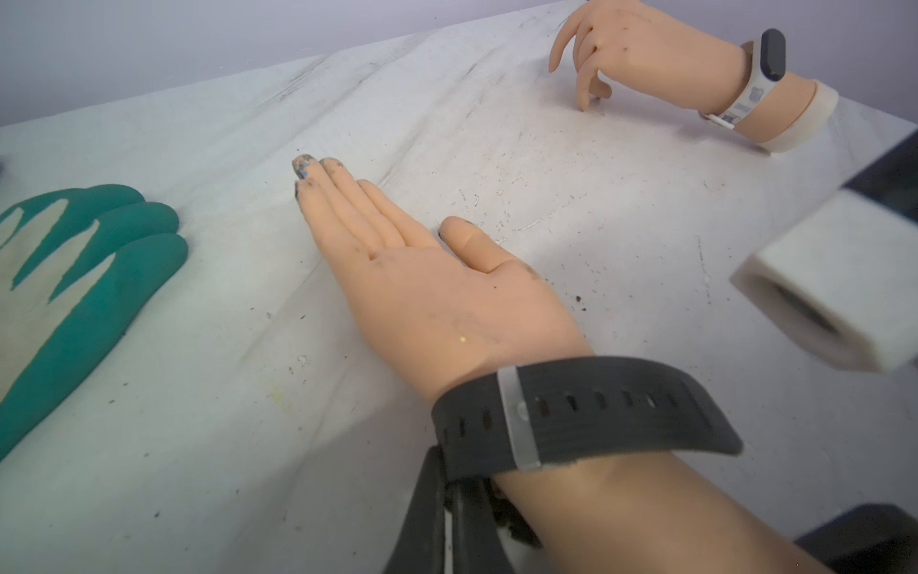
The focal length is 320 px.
### Coming at the watch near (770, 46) from the same side as the teal glove: is that the right or left in the camera image?
a. right
b. left
b

### Which side of the watch, left or right from the camera's view, is farther from the teal glove for a hand to reach in?
a. left
b. right
b

### Scrolling through this picture from its upper end, which of the watch or the teal glove do you come across first?
a. the teal glove
b. the watch
b

